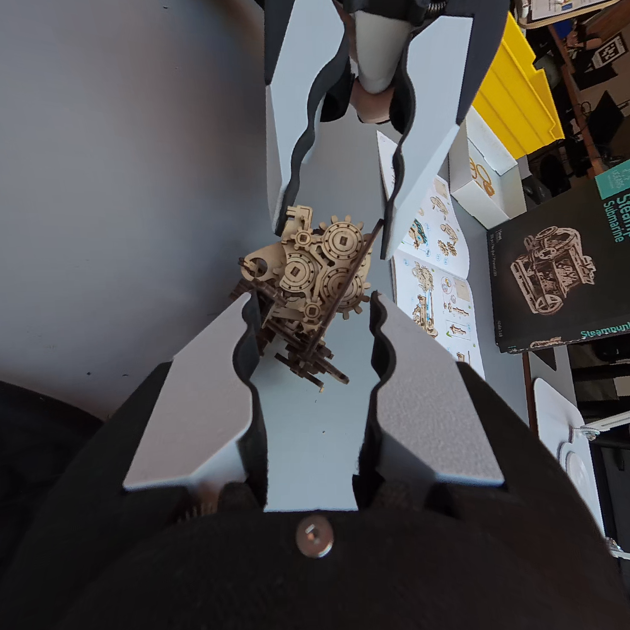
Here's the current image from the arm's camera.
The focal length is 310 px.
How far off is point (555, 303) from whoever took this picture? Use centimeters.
34.6 centimeters
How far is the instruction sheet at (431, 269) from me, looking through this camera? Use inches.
13.2 inches
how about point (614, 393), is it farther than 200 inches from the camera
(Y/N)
N
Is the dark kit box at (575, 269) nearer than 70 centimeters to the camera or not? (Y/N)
Y
